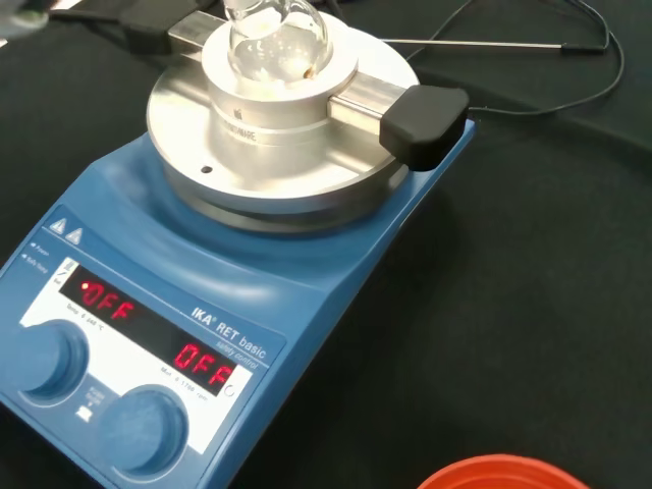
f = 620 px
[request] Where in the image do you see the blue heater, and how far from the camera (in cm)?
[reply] (255, 316), 28.8 cm
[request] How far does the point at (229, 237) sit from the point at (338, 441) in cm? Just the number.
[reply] 11.4
